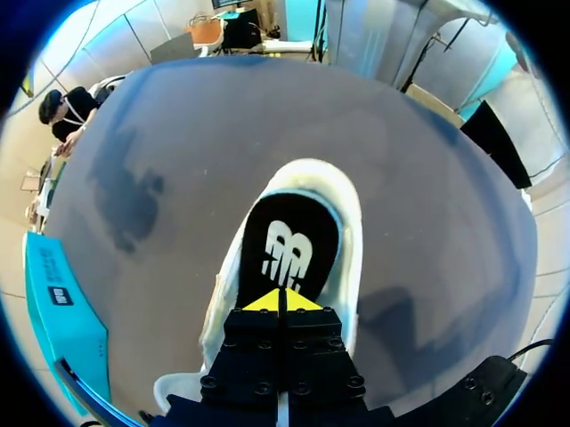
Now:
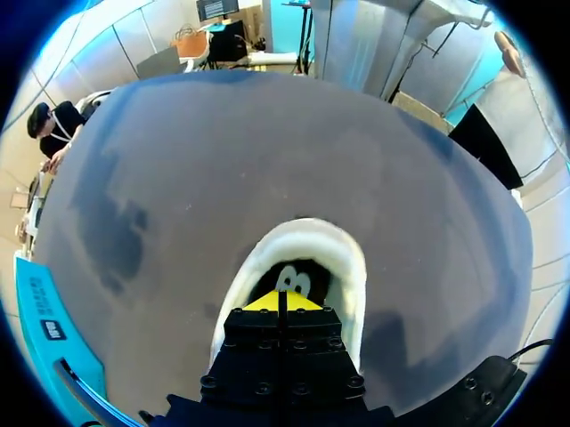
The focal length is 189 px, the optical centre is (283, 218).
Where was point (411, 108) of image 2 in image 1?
[423, 100]
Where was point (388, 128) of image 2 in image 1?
[394, 112]
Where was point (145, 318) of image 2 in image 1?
[153, 277]
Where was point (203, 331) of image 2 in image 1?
[208, 287]
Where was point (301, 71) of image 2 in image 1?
[315, 59]
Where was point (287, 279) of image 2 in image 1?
moved
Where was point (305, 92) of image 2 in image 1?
[315, 76]
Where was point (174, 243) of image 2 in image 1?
[188, 204]
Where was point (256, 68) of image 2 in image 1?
[271, 55]
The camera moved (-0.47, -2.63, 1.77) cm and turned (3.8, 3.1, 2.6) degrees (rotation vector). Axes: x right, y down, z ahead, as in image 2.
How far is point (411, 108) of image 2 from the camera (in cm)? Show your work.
Same point in image 1: (423, 100)
Lens distortion: too large to triangulate
Depth: about 137.1 cm
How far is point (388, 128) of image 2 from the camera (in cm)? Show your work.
Same point in image 1: (394, 112)
Lens distortion: too large to triangulate
Depth: about 24.8 cm
